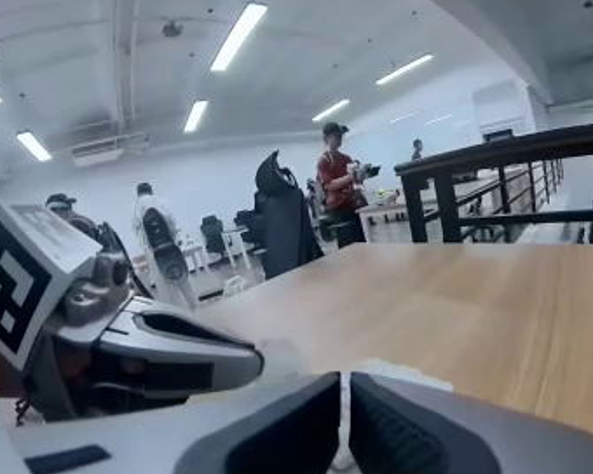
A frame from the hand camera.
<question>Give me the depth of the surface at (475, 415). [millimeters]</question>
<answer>approx. 53 millimeters</answer>
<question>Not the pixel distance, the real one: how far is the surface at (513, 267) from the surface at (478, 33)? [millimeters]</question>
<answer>approx. 2691 millimeters</answer>
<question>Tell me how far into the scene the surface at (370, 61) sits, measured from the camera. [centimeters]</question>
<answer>approx. 496.7 centimeters</answer>
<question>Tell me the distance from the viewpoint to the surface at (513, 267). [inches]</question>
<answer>approx. 15.6 inches</answer>
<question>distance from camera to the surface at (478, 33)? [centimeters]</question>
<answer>approx. 174.0 centimeters</answer>
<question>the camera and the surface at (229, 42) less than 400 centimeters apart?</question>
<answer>yes</answer>
